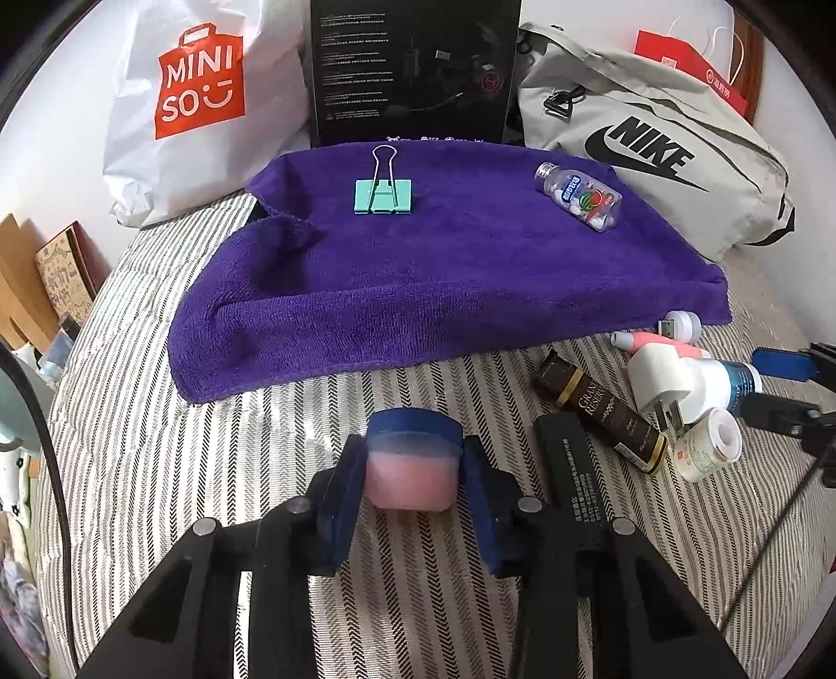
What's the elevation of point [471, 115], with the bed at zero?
It's 53 millimetres up.
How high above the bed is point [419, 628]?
Its height is 0 millimetres.
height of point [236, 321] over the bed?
Its height is 36 millimetres.
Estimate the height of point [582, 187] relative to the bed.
Its height is 34 millimetres.
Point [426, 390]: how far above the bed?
It's 0 millimetres up.
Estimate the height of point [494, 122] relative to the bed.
Its height is 47 millimetres.
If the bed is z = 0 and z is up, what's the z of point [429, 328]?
Its height is 23 millimetres.
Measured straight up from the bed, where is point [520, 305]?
Its height is 30 millimetres.
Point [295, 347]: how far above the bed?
Its height is 19 millimetres.
